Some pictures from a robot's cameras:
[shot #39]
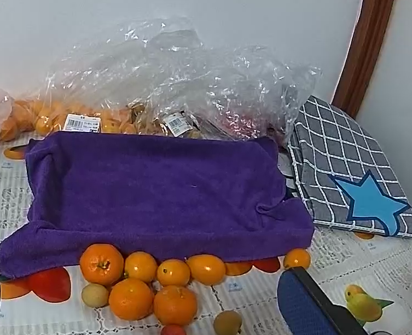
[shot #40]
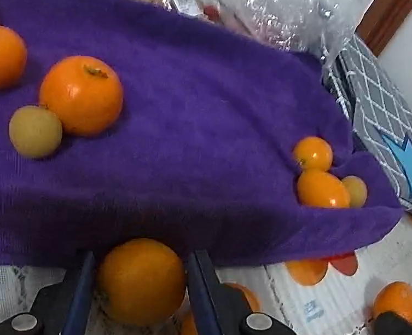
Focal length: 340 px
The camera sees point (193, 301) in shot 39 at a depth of 0.290 m.
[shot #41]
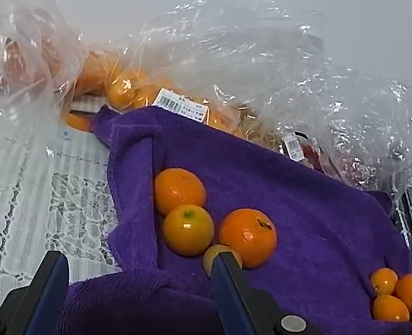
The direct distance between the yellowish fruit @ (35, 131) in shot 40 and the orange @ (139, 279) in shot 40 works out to 0.079 m.
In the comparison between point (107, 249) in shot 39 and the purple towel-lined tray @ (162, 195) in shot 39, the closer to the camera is point (107, 249) in shot 39.
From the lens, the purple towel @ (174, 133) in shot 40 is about 0.206 m away.
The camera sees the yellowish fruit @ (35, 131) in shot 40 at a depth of 0.131 m.
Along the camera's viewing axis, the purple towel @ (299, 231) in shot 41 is 0.317 m out.
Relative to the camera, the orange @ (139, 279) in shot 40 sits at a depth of 0.105 m.
